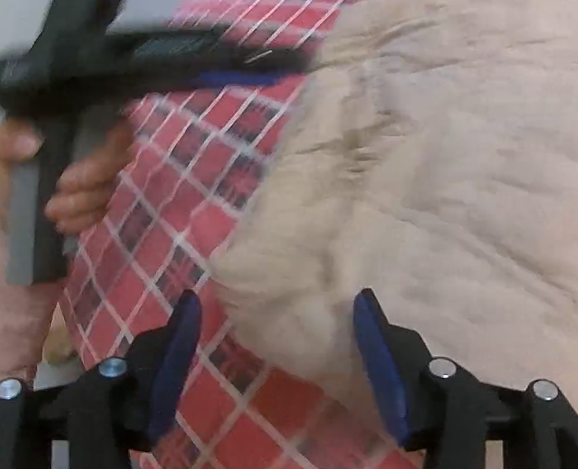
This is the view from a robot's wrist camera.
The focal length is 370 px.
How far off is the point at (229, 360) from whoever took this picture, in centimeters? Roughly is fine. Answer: 25 centimeters
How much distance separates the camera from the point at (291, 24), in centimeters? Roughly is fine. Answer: 40 centimeters
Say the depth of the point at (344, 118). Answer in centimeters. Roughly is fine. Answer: 19 centimeters
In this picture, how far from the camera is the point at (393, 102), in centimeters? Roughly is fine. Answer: 18 centimeters
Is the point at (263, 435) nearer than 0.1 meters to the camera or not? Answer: no
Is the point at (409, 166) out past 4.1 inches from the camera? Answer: yes
